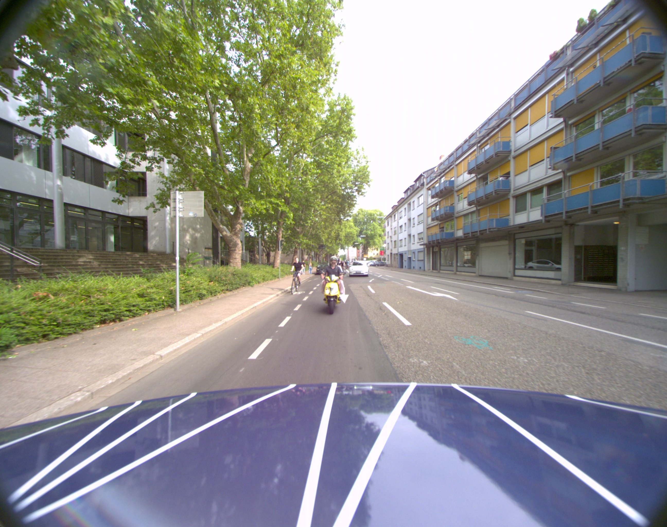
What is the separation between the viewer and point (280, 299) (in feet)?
35.0

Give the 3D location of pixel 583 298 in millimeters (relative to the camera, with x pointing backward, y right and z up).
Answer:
(-10142, 10772, -1380)

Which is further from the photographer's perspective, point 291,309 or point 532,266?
point 532,266

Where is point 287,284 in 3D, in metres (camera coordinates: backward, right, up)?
(-16.62, -3.35, -1.31)

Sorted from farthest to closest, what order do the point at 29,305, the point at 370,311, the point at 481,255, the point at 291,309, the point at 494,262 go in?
the point at 481,255 > the point at 494,262 > the point at 291,309 > the point at 370,311 > the point at 29,305

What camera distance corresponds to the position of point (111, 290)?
250 inches

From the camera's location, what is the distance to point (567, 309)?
25.9 ft

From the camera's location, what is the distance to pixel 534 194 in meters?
15.4

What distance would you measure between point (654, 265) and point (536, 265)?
682cm

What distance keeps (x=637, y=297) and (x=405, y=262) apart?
34.1 m

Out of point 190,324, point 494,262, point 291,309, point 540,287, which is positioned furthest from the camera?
point 494,262

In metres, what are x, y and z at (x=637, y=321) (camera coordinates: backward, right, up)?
(-6.24, 8.07, -1.47)

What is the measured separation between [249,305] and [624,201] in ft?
49.4

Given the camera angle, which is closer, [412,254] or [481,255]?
[481,255]

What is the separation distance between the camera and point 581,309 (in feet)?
25.8

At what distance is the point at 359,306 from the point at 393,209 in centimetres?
5320

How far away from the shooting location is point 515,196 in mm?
16453

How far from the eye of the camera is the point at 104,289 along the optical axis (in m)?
6.06

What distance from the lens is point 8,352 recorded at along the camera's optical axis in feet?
11.4

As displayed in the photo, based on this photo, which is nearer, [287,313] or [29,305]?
[29,305]

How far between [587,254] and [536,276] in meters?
2.77

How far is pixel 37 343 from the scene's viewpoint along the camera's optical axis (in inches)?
151

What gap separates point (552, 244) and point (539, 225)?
10415mm
